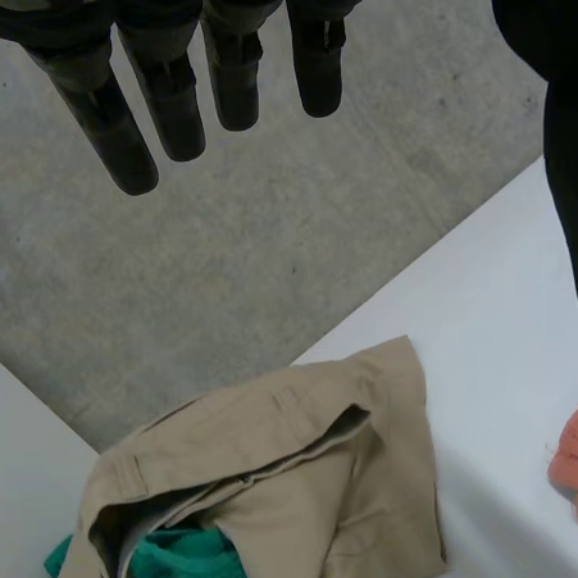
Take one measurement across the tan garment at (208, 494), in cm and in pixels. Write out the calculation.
True span ≈ 22.3 cm
Opposite edges: (79, 511), (435, 466)
Span in the image = √((435 − 79)² + (511 − 466)²) = 359 px
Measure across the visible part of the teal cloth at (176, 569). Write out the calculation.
True span ≈ 6.3 cm
Opposite edges: (131, 571), (241, 568)
Span in the image = √((241 − 131)² + (571 − 568)²) = 110 px
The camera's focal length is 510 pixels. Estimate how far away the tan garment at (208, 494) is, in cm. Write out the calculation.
Depth = focal length × true span ÷ span in the image = 510 × 22.3 ÷ 359 = 31.7 cm
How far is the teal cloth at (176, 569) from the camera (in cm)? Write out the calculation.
Depth = focal length × true span ÷ span in the image = 510 × 6.3 ÷ 110 = 29.2 cm
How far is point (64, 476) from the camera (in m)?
0.569
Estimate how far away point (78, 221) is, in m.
0.621
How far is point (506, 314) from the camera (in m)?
0.433
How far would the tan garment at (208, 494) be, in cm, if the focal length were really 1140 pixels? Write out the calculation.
Depth = focal length × true span ÷ span in the image = 1140 × 22.3 ÷ 359 = 70.8 cm
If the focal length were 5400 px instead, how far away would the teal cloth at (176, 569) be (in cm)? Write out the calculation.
Depth = focal length × true span ÷ span in the image = 5400 × 6.3 ÷ 110 = 309.3 cm
